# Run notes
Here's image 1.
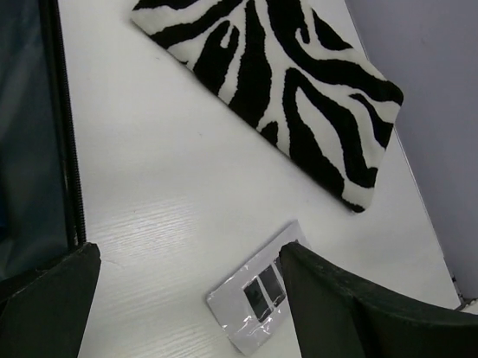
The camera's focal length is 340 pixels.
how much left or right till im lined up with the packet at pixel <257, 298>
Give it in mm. 68mm to the right, roughly.
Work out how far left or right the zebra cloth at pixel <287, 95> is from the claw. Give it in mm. Best guess: 123mm to the right.
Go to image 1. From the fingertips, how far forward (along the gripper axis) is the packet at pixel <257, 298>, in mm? The packet at pixel <257, 298>: 85mm.
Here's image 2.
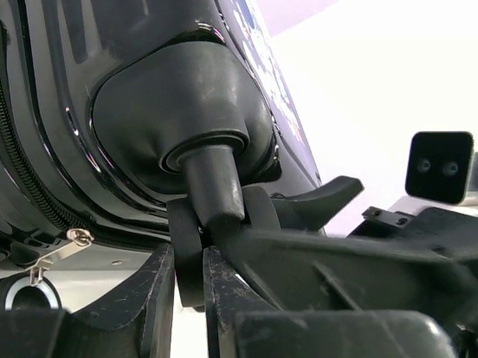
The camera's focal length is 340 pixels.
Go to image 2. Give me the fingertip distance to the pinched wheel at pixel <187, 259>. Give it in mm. Approximately 22mm.
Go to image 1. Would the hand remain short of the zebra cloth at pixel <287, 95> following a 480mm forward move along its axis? No.
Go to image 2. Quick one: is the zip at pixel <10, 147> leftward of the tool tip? Yes.
